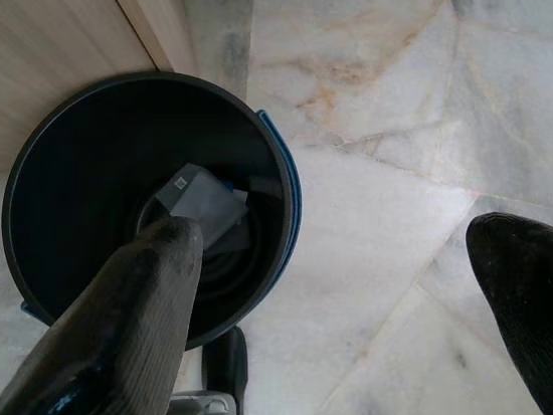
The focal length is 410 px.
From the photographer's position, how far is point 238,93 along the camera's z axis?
2.321ft

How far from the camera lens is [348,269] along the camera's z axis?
0.655 metres

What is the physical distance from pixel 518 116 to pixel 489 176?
0.404 feet

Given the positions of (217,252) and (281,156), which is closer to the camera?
(281,156)

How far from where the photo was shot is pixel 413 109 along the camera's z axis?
0.697 metres

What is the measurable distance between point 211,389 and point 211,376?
1.8 cm

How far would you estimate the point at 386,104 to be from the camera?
0.698 meters

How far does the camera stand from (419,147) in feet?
2.255

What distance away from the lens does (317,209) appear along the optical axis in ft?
2.198

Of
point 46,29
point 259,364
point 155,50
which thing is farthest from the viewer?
point 259,364

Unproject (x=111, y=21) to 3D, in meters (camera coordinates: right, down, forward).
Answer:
(-0.130, -0.146, 0.318)

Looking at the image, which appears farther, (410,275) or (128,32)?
(410,275)

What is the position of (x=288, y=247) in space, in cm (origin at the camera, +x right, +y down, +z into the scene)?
(1.2, 4.1, 40.9)

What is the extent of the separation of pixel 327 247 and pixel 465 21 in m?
0.479

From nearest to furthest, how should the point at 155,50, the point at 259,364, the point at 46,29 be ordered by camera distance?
1. the point at 46,29
2. the point at 155,50
3. the point at 259,364

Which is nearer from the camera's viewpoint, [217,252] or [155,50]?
[155,50]

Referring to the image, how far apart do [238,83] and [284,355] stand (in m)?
0.460

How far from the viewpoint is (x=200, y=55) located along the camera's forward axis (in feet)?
2.354

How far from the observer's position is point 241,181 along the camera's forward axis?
0.652 metres

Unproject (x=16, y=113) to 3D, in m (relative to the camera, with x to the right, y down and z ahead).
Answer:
(-0.273, -0.099, 0.426)

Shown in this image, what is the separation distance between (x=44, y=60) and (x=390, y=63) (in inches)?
21.78

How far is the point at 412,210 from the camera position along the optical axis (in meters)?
0.672

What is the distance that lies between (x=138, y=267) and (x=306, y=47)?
0.713m
